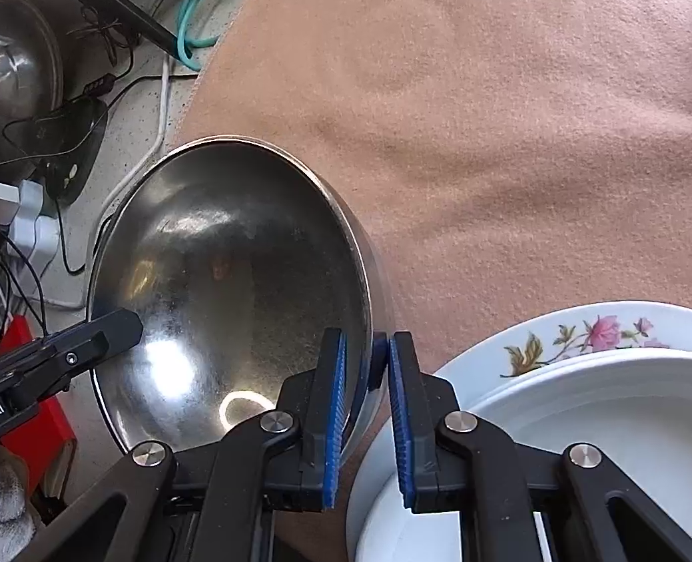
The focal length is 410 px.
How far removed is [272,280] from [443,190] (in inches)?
3.30

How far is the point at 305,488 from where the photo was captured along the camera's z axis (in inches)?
2.68

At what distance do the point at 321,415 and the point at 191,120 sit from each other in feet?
0.761

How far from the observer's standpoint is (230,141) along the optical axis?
14.2 cm

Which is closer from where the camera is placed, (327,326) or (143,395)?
(327,326)

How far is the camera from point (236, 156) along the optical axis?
14.7cm

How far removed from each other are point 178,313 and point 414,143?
136 mm

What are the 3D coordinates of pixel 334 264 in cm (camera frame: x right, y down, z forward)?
(-0.4, -0.6, 14.8)

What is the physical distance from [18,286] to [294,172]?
1.406ft

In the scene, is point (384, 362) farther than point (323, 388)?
Yes

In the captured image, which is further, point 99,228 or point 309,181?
point 99,228

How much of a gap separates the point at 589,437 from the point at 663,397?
0.030m

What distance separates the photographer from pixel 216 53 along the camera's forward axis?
0.236m

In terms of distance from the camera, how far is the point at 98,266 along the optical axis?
0.169 m

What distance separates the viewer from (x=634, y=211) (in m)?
0.137

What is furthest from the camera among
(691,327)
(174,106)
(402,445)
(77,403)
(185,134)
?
(77,403)

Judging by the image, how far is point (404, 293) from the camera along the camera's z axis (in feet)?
0.593

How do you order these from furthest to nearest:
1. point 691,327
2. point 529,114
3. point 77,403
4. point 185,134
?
point 77,403 → point 185,134 → point 529,114 → point 691,327

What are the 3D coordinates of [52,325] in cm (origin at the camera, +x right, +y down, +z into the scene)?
(-34.1, 6.1, 38.7)

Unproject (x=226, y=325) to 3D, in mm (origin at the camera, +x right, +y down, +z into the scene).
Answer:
(-52, 20, 176)

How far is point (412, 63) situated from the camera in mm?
185

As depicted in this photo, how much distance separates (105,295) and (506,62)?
22.1 centimetres

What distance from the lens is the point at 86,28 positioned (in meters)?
0.369
